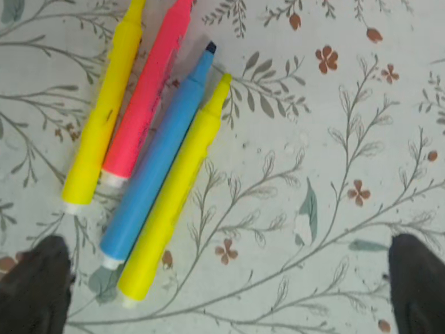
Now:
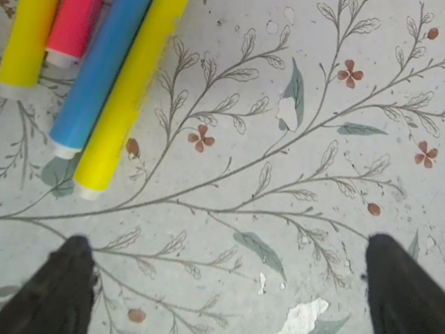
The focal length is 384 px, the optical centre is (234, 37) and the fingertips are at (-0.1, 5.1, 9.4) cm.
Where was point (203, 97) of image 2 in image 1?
[229, 213]
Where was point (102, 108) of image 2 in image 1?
[144, 222]
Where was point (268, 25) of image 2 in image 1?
[286, 148]
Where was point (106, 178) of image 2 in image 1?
[144, 288]
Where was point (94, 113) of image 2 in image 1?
[137, 227]
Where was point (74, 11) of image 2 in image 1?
[126, 137]
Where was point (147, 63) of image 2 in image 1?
[184, 183]
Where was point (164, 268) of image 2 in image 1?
out of view
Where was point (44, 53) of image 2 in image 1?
[99, 173]
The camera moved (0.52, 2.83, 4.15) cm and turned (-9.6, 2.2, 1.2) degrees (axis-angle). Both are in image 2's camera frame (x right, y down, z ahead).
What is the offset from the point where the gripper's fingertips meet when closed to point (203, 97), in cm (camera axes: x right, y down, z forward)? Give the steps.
Match in image 1: (229, 213)
Lens distortion: small, but non-square pixels can throw off triangulation
Depth: about 19.2 cm
Right of the camera: about -1.5 cm
Down from the camera: about 2.8 cm
Offset = (right, down, depth) - fingertips = (-1.5, 2.8, 19.2) - (-0.1, 5.1, 9.4) = (-1.4, -2.3, 9.8) cm
Between the fingers? no
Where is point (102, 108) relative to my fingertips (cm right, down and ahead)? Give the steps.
Match in image 1: (144, 222)
Lens distortion: small, but non-square pixels can throw off triangulation
Depth: about 17.4 cm
Right of the camera: about -5.9 cm
Down from the camera: about 3.0 cm
Offset = (right, down, depth) - fingertips = (-5.9, 3.0, 17.4) - (-0.1, 5.1, 9.4) = (-5.8, -2.1, 8.0) cm
Between the fingers? no
